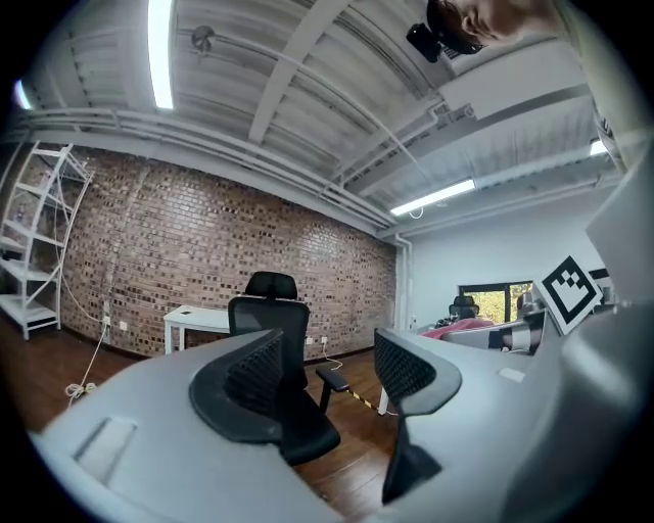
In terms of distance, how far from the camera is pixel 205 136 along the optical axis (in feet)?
4.127

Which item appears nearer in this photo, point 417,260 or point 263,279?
point 263,279

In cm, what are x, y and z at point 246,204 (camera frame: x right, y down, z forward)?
(-104.8, -66.3, 179.0)

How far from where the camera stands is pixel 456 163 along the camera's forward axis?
1636 mm

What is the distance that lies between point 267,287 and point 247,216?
1242mm

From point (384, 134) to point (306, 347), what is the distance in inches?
110.07

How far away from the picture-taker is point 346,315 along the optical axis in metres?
2.481

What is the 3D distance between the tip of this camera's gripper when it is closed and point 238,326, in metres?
0.920

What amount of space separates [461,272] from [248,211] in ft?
11.972

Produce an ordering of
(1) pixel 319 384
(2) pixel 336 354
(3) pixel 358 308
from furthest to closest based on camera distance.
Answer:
1. (3) pixel 358 308
2. (2) pixel 336 354
3. (1) pixel 319 384

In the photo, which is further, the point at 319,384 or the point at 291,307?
the point at 319,384

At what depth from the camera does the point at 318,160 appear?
81.02 inches

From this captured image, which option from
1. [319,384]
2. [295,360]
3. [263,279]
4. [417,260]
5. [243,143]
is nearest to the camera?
[295,360]

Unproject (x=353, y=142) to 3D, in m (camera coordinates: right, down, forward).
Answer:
(0.313, -1.457, 1.694)

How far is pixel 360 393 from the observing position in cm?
130.8

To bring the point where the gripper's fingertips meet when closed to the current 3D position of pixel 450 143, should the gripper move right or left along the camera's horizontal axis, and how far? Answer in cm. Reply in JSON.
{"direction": "right", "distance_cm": 129.0}

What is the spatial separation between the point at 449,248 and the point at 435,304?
1.142 metres

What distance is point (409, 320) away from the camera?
9.249ft

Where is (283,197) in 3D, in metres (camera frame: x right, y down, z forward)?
(-0.648, -0.849, 2.098)

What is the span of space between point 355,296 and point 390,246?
1.683 m

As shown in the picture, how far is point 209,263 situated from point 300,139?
73.71 inches

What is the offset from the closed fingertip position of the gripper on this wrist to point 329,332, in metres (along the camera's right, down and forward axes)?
(0.008, 1.125, 2.124)

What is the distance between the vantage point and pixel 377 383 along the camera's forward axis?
4.929 feet

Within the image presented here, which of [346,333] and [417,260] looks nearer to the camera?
[346,333]

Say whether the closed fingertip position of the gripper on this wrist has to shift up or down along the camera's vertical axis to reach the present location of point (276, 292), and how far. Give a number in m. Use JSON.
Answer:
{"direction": "down", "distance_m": 0.193}

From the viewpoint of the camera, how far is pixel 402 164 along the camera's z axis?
168.8 cm

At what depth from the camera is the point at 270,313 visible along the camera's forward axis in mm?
902
